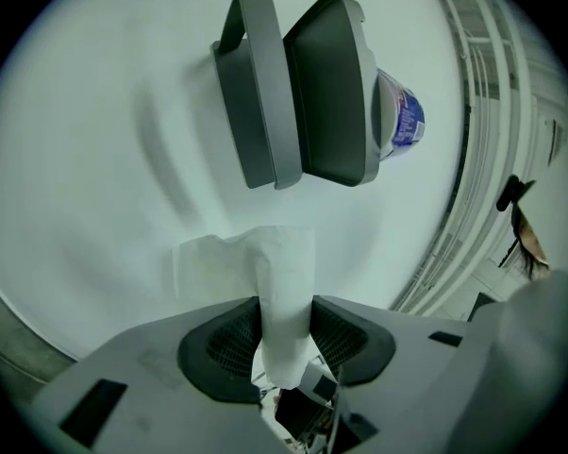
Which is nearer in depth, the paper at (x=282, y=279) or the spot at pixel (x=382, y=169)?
The paper at (x=282, y=279)
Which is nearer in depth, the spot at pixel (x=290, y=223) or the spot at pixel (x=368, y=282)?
The spot at pixel (x=290, y=223)
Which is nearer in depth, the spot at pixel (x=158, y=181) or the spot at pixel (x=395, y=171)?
The spot at pixel (x=158, y=181)
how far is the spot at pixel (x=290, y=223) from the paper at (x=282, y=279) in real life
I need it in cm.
Approximately 12.3 cm
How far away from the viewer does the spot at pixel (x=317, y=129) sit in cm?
Approximately 12.6 cm
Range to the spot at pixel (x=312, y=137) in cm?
Approximately 13.9 cm
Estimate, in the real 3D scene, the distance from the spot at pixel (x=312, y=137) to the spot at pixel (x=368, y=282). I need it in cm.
Approximately 57.8 cm
